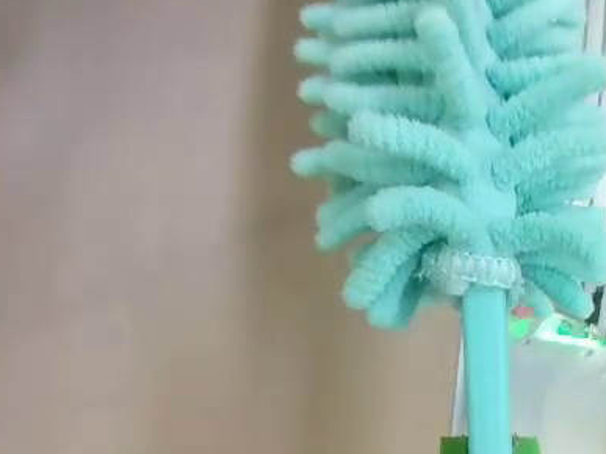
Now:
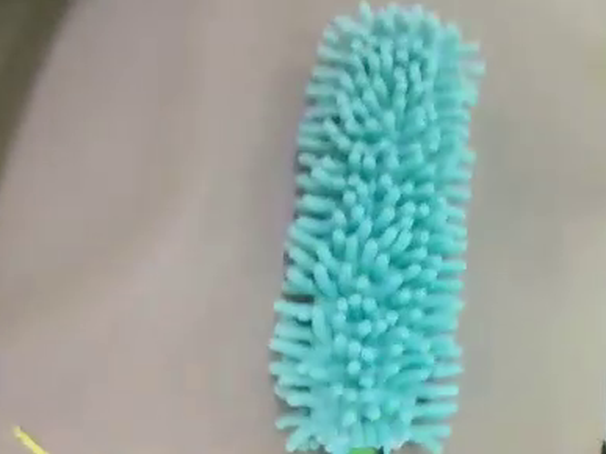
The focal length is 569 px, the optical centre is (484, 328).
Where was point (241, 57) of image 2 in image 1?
out of view
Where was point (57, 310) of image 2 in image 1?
out of view
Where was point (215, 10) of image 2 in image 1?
out of view
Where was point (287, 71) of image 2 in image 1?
out of view
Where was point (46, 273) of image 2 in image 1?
out of view
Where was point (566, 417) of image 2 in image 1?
hidden
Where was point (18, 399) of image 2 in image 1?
out of view
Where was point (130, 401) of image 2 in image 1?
out of view
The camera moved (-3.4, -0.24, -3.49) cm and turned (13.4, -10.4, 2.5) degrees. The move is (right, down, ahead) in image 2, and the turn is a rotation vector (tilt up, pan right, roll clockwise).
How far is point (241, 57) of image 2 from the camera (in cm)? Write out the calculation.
In image 1: out of view, so can't triangulate
Depth by eye ≈ 33.7 cm
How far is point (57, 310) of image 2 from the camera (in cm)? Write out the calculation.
In image 1: out of view, so can't triangulate
Depth by eye ≈ 27.5 cm
